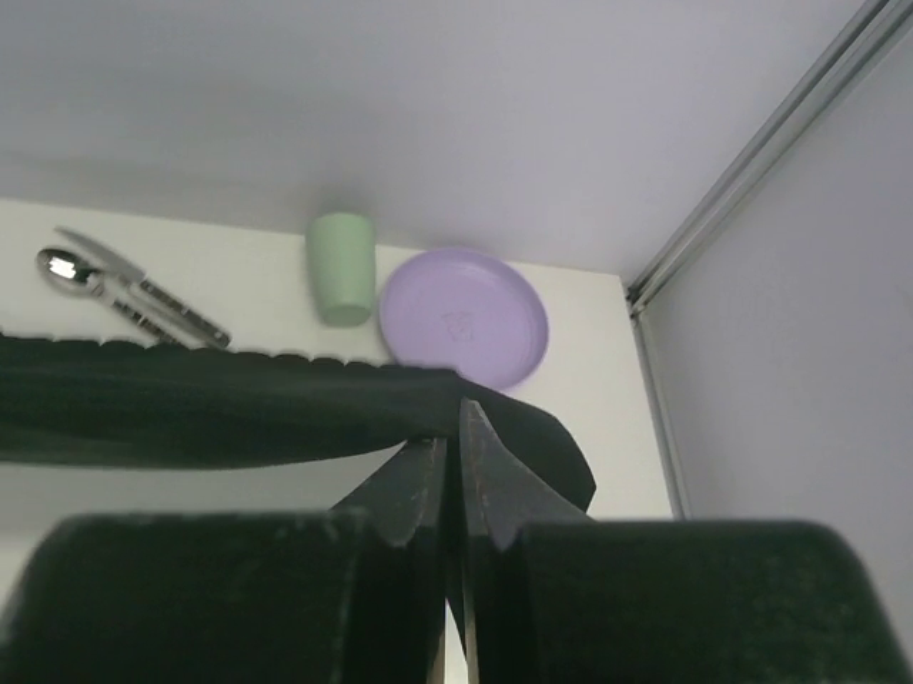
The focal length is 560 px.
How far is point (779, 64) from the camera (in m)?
0.502
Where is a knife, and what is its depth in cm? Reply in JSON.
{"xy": [121, 267], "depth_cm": 59.1}
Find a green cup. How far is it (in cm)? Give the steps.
Location: (340, 238)
Edges: (339, 214), (343, 325)
Size in pixels = √((343 − 339)² + (325 − 214)²) = 111 px
Real size ≈ 12.0 cm
Distance from the camera = focal length × real size / size in pixels = 560 × 12.0 / 111 = 60.5 cm
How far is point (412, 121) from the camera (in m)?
0.542
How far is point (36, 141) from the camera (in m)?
0.545
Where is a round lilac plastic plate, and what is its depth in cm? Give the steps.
Location: (458, 309)
Edges: (384, 292), (547, 337)
Size in pixels = √((547 − 384)² + (337 − 292)²) = 169 px
Real size ≈ 19.6 cm
Distance from the camera = focal length × real size / size in pixels = 560 × 19.6 / 169 = 64.9 cm
